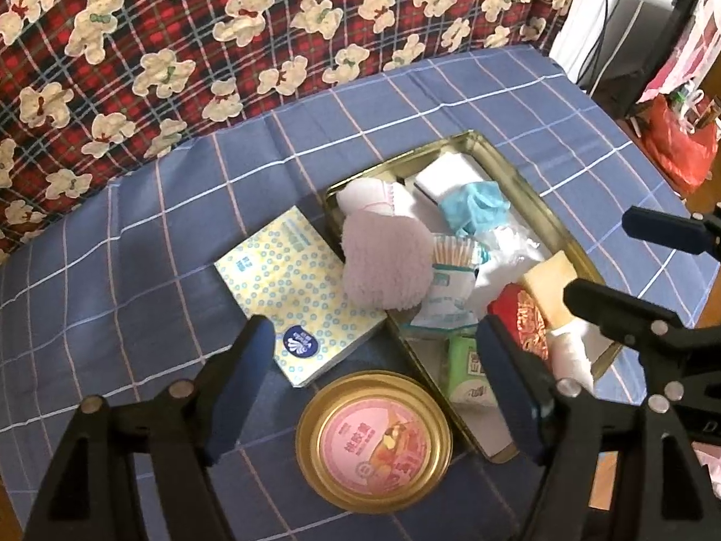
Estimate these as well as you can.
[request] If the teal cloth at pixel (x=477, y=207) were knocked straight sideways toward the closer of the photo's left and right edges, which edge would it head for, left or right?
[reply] Right.
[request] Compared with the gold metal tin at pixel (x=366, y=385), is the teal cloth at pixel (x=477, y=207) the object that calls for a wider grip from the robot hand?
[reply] No.
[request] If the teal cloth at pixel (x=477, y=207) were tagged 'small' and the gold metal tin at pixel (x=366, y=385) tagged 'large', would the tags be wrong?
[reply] No.
